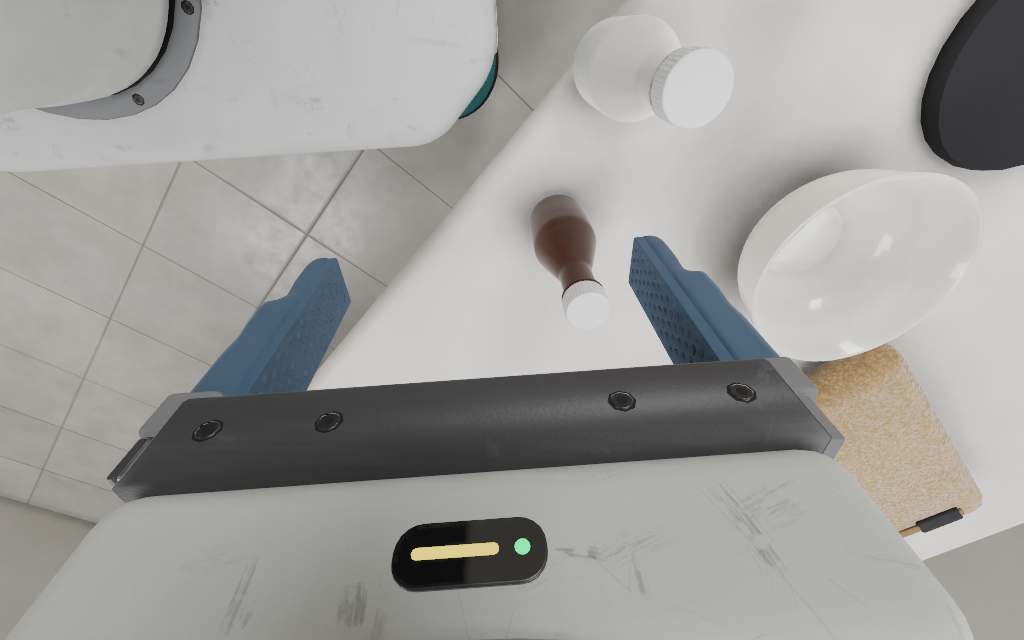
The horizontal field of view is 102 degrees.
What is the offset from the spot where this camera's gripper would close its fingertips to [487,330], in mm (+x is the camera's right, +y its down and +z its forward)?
(-19, 31, 315)

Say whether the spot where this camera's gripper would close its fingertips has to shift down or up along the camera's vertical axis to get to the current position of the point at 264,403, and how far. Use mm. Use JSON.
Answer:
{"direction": "down", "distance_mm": 35}

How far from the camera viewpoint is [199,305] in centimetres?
126.8

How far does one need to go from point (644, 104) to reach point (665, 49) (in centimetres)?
2.8

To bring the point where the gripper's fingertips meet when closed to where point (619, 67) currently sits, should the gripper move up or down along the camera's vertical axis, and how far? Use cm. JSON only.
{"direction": "up", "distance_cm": 13.0}

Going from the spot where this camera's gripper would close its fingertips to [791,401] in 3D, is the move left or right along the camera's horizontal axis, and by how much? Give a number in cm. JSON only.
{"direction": "right", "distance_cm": 5.6}

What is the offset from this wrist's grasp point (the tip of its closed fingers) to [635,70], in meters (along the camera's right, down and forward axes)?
(0.079, -0.121, 0.073)

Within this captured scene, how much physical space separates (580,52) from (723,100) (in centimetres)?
15.3

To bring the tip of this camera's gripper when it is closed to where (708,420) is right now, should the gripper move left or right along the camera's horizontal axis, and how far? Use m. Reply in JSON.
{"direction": "right", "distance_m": 0.041}

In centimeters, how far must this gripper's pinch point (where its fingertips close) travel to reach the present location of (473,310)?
30.1

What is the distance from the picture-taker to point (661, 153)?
374mm

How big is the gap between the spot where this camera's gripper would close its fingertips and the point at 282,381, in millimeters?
81

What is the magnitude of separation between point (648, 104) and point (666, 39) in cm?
4.3

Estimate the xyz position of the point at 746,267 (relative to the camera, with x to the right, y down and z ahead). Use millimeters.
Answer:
(212, -47, 377)

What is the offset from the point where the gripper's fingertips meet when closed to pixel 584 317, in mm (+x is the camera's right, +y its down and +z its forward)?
(57, 18, 115)

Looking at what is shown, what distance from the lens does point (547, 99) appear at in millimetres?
357

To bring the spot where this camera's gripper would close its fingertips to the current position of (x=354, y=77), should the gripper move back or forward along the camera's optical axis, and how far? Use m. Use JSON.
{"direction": "forward", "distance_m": 0.065}

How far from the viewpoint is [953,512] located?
64.0cm

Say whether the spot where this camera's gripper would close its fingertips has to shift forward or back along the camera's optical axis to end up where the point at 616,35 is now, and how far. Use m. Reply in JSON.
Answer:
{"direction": "forward", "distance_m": 0.094}

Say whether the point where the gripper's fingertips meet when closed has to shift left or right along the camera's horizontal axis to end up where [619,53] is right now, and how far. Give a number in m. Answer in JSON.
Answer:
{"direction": "right", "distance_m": 0.073}
